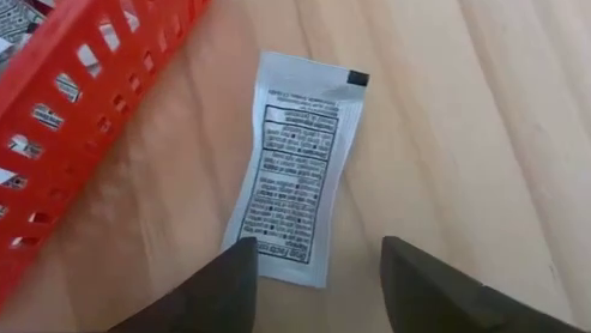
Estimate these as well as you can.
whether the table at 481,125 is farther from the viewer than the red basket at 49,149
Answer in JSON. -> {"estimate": true}
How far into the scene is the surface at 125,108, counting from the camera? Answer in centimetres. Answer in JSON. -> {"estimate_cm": 10.6}
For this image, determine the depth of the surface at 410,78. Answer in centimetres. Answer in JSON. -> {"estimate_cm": 12.9}
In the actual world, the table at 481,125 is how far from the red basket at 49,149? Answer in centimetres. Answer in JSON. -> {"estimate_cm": 12.1}
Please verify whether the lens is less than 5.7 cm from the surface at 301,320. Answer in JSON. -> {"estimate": false}
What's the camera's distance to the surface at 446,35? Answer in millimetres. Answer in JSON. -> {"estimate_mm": 134}
